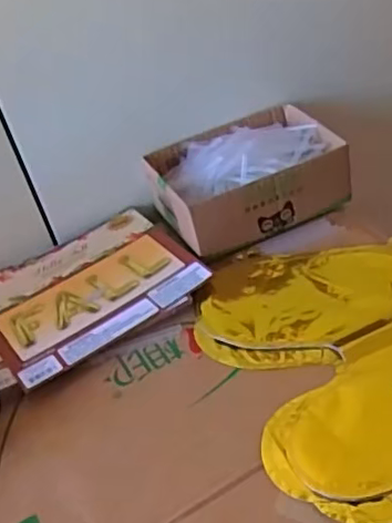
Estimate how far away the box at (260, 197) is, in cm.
68.0
